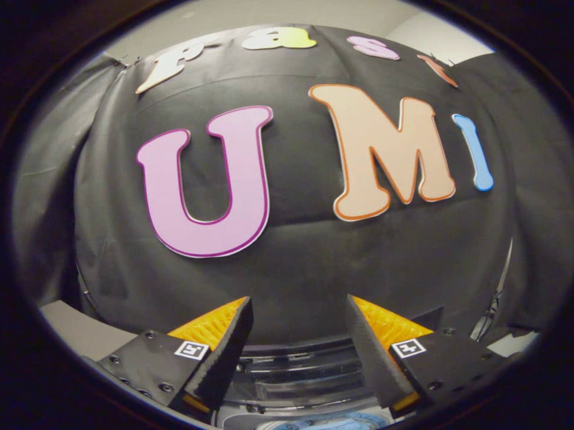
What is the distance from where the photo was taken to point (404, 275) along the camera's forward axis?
33.3cm

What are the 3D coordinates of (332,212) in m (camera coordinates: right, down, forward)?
(0.079, -0.006, 0.332)

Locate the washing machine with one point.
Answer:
[299,373]

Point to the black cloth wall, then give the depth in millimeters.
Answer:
(299, 263), 336 millimeters

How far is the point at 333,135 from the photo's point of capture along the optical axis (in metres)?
0.330

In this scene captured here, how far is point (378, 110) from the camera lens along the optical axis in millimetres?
325

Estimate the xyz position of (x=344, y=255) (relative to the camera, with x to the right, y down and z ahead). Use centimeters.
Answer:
(10.3, 8.4, 33.4)

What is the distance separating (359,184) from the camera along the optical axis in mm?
327

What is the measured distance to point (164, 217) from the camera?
340 millimetres

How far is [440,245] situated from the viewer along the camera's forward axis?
1.088ft

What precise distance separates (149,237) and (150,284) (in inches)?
5.08

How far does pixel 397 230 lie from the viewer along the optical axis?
1.090ft

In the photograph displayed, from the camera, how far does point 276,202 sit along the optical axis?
33.4cm

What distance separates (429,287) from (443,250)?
105 mm

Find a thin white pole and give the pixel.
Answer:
[508,259]

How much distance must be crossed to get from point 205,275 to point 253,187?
21.1 centimetres

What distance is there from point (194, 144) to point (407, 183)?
43.0 cm
